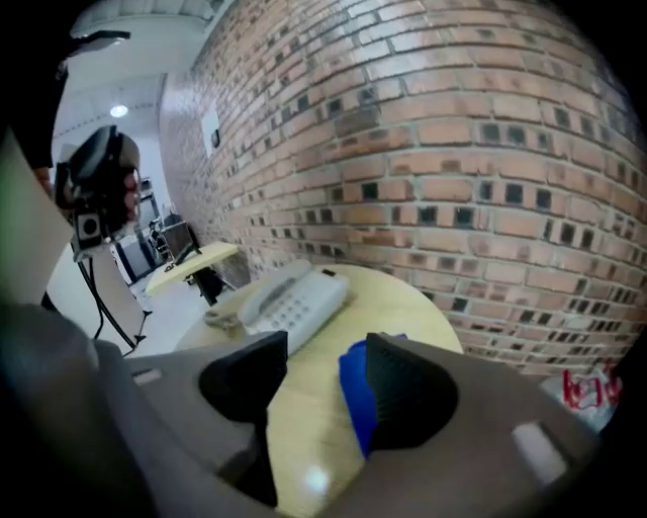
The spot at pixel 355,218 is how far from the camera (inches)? 16.8
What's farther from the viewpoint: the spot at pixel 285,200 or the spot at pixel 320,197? spot at pixel 285,200
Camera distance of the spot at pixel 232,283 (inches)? 66.5
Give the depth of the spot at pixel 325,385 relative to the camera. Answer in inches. 7.3
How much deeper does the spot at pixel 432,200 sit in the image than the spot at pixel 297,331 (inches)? 2.0
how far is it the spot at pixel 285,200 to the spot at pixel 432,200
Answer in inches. 19.1
